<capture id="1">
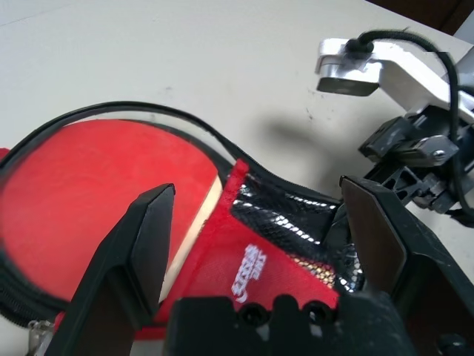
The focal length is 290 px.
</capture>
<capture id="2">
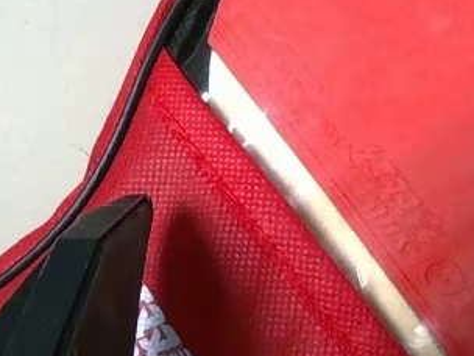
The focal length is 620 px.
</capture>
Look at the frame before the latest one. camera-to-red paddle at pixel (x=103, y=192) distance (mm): 220
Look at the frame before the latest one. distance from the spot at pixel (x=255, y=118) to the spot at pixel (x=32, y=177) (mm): 228
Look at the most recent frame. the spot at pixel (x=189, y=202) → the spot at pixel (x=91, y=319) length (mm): 55
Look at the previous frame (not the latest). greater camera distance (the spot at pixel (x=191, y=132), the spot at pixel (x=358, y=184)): spot at pixel (x=191, y=132)
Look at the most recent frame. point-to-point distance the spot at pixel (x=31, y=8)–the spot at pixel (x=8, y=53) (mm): 14
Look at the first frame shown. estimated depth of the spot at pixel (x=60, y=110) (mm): 291
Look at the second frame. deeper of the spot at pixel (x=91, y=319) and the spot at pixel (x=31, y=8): spot at pixel (x=31, y=8)
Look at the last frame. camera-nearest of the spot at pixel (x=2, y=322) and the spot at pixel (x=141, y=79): spot at pixel (x=2, y=322)
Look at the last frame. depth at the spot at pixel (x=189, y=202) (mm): 141
